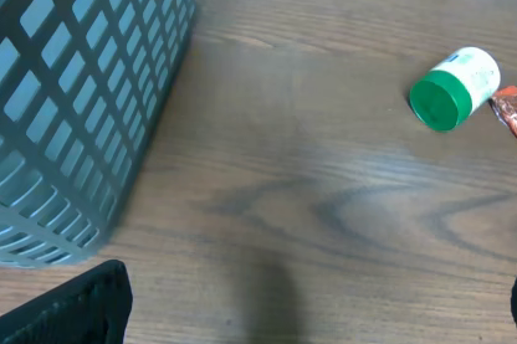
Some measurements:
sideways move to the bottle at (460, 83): 5.8 inches to the right
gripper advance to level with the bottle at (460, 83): 13.1 inches
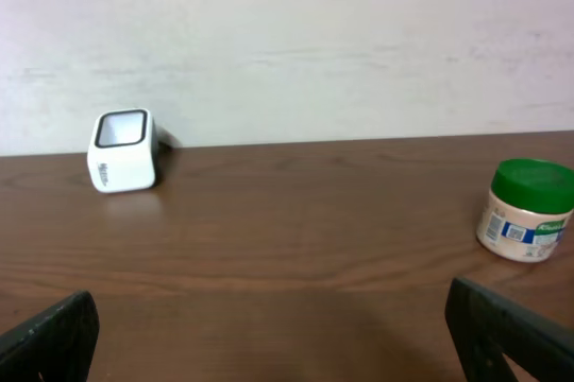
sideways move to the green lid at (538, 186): 9.4 inches to the right
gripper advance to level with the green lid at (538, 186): 8.1 inches
